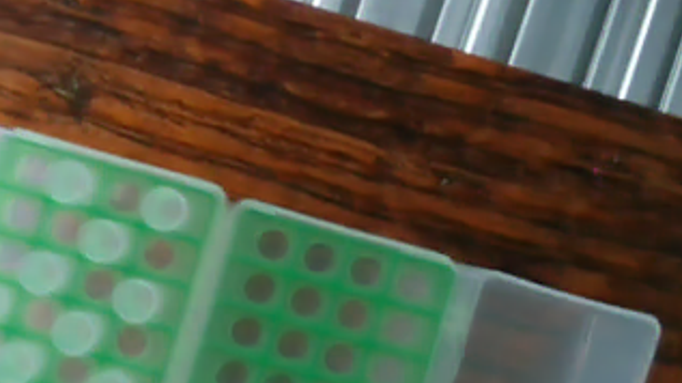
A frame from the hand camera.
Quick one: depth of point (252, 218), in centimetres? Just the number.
35.0
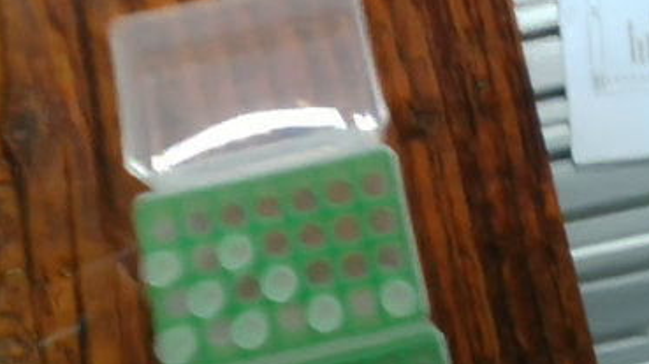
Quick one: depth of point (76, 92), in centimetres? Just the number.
49.8
